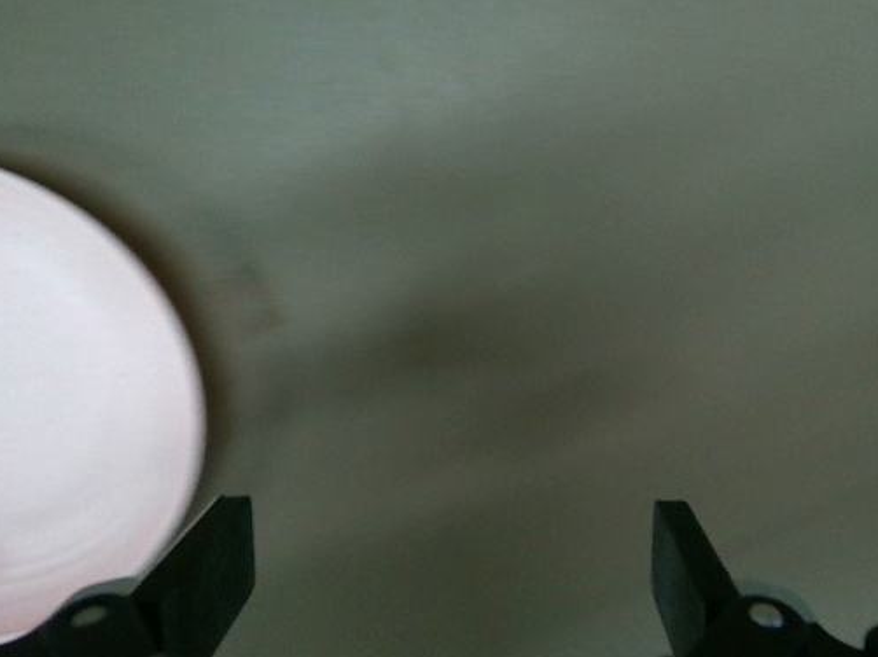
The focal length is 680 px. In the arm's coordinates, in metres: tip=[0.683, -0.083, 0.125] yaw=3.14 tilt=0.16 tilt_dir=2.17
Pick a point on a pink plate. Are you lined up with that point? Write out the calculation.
Pink plate: pixel (39, 390)
Where the gripper would land: (446, 337)
Gap right in the image ≈ -0.164 m
Gap up in the image ≈ -0.010 m
Image right, in the arm's axes = (cos(yaw), sin(yaw)) = (cos(3.14), sin(3.14)) = (-1.000, 0.002)
Image up, in the arm's axes = (-sin(yaw), cos(yaw)) = (-0.002, -1.000)
Move = gap right · image right + gap up · image up = -0.164 · (-1.000, 0.002) + (-0.010) · (-0.002, -1.000) = (0.164, 0.010) m
New position = tip + move = (0.683, -0.083) + (0.164, 0.010) = (0.847, -0.073) m
Length of the move = √(0.164² + 0.010²) = 0.164 m
Lined up (within 0.02 m)? 0.164 ≥ 0.02, so no
